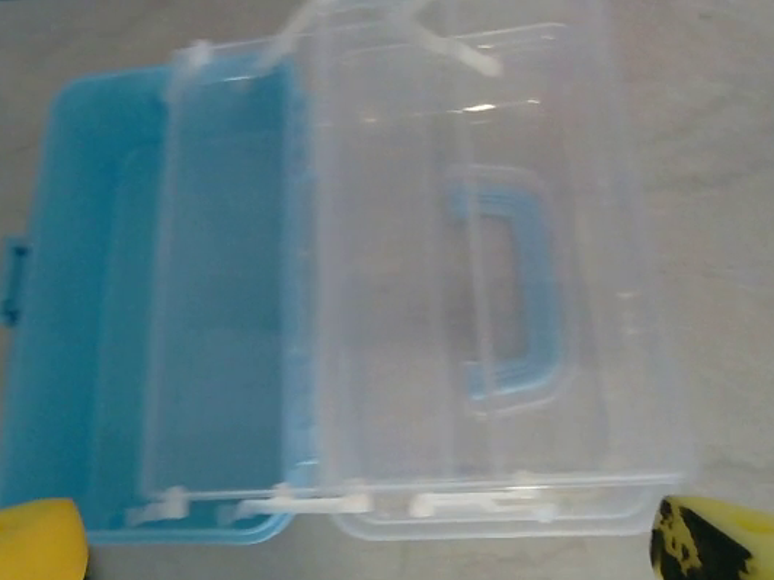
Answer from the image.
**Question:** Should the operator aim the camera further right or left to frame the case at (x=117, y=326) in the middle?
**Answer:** left

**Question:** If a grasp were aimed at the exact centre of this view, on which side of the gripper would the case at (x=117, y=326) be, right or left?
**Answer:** left

